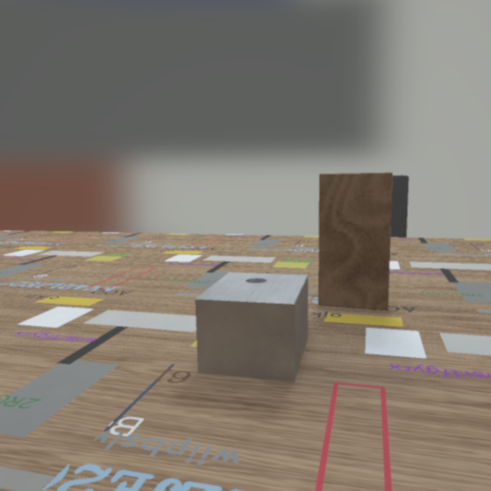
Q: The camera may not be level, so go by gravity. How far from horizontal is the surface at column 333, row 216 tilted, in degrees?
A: 90 degrees
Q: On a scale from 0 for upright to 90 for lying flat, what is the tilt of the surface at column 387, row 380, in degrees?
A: 90 degrees
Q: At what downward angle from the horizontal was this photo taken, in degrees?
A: 9 degrees
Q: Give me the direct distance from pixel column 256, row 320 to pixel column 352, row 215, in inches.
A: 6 inches
